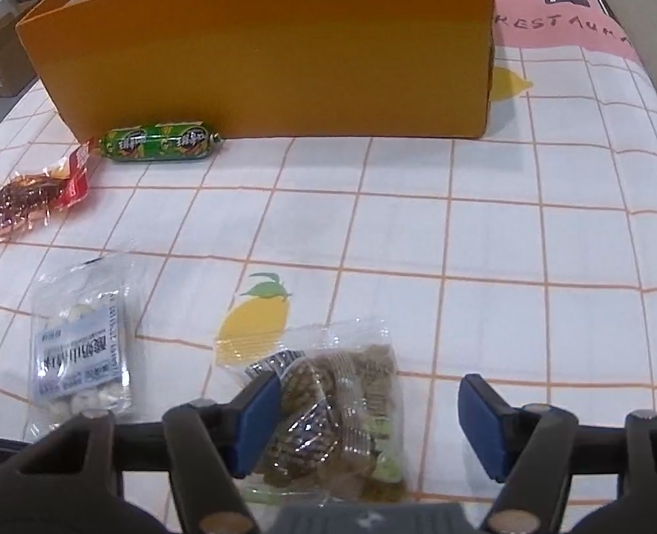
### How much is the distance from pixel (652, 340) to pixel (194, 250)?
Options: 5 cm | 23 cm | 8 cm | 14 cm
23 cm

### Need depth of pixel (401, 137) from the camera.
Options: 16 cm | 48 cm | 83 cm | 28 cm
28 cm

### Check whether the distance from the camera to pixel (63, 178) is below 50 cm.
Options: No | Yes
Yes

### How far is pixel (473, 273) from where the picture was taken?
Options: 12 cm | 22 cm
22 cm

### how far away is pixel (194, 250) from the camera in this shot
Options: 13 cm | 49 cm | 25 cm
25 cm

